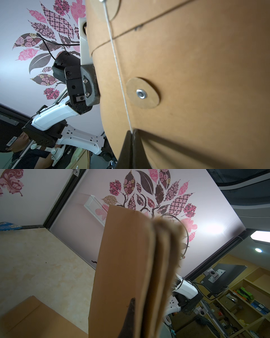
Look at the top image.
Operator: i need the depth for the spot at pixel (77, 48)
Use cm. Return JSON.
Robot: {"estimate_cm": 64.0}
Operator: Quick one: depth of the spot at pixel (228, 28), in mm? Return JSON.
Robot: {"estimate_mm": 35}
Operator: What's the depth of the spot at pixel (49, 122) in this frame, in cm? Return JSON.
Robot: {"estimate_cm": 32.2}
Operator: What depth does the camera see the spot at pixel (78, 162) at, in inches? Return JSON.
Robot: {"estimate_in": 30.4}
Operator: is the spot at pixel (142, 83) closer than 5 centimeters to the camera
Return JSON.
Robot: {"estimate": false}
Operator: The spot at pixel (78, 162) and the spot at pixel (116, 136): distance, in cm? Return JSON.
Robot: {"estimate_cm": 94.4}
